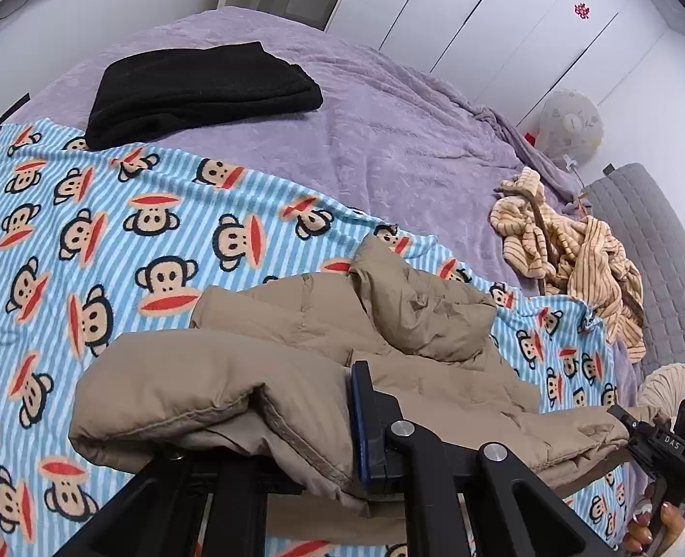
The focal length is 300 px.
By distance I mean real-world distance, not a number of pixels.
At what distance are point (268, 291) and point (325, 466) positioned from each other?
26.7 cm

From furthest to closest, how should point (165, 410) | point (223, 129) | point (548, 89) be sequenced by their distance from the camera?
point (548, 89), point (223, 129), point (165, 410)

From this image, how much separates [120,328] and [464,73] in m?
2.210

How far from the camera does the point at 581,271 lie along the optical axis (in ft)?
1.767

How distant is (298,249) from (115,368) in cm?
33.3

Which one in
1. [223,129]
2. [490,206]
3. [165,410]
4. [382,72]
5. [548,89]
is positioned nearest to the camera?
[165,410]

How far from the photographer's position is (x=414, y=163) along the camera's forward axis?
64.3 centimetres

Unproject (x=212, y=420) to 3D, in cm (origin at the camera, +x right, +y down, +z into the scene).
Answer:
(-3.5, 3.8, 6.8)

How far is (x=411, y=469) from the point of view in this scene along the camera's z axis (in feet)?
0.201

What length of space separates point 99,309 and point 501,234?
0.784 meters

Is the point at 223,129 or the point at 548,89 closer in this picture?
the point at 223,129

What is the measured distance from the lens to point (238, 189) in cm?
39.5

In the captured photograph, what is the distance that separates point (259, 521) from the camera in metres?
0.048

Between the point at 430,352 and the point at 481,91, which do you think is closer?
the point at 430,352

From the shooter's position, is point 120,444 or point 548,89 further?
point 548,89

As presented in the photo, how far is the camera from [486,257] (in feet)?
1.978

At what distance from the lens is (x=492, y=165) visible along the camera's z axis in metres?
0.872

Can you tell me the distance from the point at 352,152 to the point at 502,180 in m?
0.591

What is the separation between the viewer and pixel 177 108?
389 mm

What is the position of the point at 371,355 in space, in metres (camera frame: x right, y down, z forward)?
(0.032, 0.084, 0.321)

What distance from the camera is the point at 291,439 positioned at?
71 millimetres

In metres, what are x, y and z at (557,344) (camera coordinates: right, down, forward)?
(0.486, 0.141, 0.535)

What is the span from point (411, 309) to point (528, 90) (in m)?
2.127
